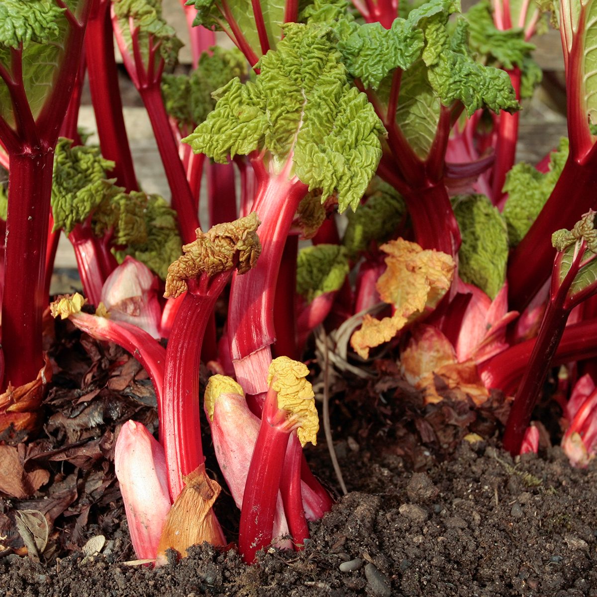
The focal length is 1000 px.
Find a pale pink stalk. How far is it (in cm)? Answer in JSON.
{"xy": [236, 441], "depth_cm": 44.1}
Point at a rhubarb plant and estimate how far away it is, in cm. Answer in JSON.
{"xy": [287, 164], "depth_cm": 45.6}
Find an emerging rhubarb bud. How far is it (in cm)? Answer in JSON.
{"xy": [275, 458], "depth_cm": 42.5}
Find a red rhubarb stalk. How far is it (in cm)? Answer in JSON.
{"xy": [189, 335], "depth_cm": 44.4}
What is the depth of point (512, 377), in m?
0.547
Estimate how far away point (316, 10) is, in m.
0.482
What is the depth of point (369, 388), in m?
0.564
